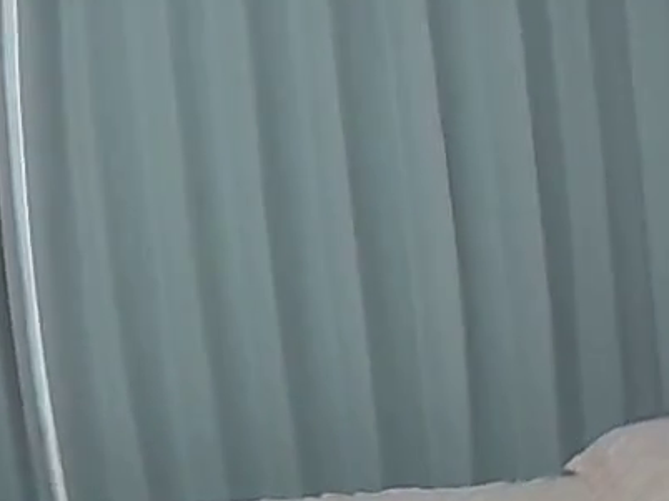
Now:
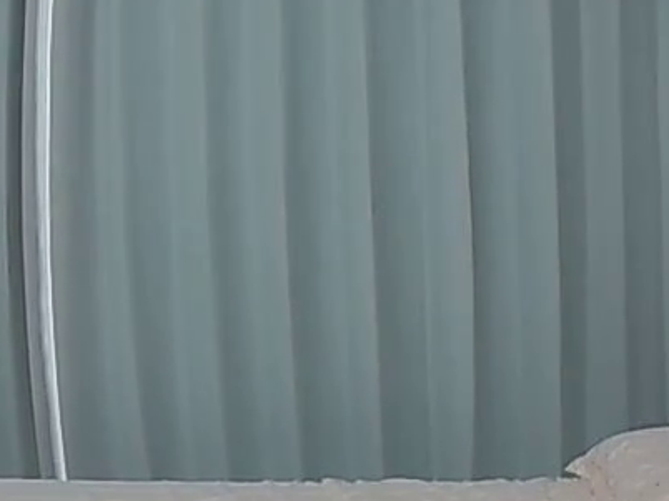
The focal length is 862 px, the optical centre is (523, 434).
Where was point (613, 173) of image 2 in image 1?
[593, 165]
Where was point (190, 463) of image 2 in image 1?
[189, 487]
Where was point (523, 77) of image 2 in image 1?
[495, 75]
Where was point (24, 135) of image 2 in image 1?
[0, 170]
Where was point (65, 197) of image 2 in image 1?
[46, 229]
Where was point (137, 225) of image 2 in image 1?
[119, 252]
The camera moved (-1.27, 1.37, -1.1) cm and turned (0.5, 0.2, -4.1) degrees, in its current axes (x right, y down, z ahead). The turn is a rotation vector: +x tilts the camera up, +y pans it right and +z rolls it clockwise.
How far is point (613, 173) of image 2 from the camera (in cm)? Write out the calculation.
In image 1: (593, 165)
Lens distortion: too large to triangulate
Depth by eye ≈ 191.0 cm
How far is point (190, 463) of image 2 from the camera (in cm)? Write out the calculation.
In image 1: (189, 487)
Lens distortion: too large to triangulate
Depth by eye ≈ 202.3 cm
